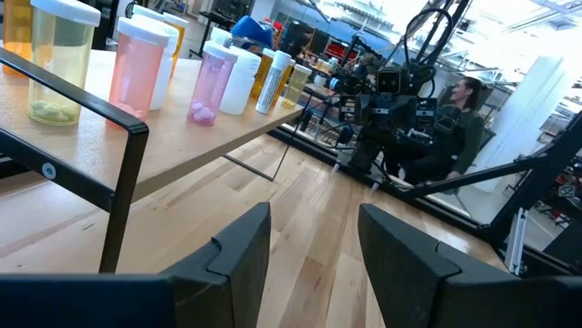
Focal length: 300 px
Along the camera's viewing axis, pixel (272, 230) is 40.5 cm out.
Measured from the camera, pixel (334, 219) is 50.7 cm away.
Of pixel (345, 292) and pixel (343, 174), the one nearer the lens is pixel (345, 292).
